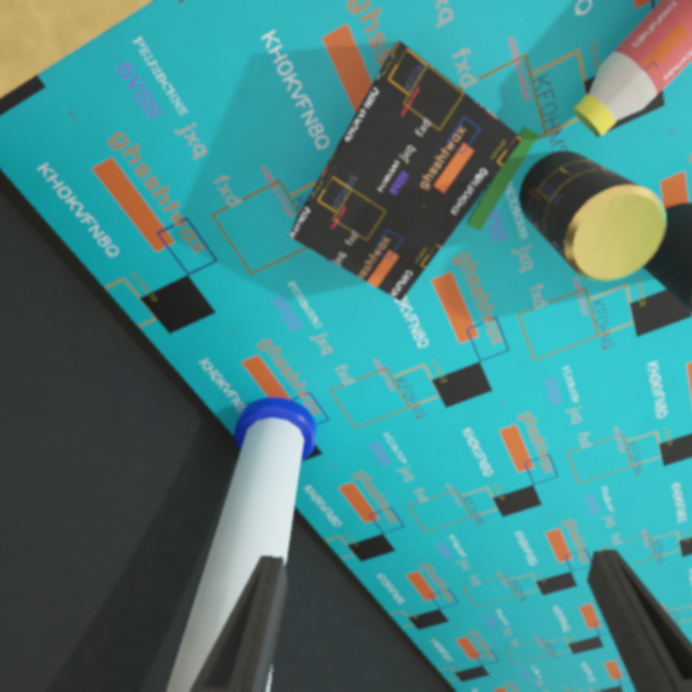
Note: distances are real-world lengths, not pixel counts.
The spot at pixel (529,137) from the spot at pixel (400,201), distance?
12 cm.

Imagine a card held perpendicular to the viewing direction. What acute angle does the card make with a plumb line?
57°.

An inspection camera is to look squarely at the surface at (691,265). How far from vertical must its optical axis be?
89°.

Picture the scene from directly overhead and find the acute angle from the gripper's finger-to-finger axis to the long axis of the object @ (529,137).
63°.

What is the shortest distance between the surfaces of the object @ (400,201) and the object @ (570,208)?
4 cm.

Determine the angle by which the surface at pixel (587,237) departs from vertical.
90°.

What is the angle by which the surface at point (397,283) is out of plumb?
90°.

